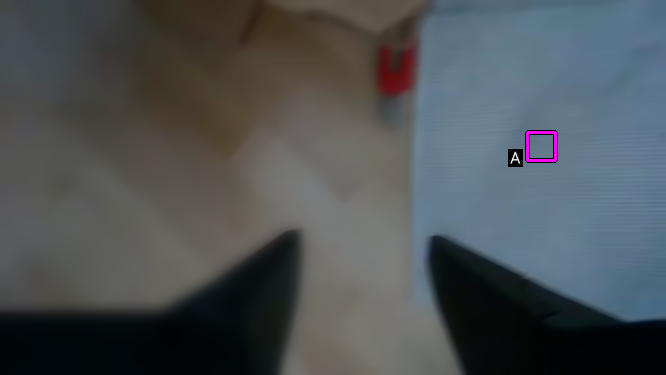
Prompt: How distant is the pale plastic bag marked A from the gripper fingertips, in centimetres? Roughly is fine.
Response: ~21 cm

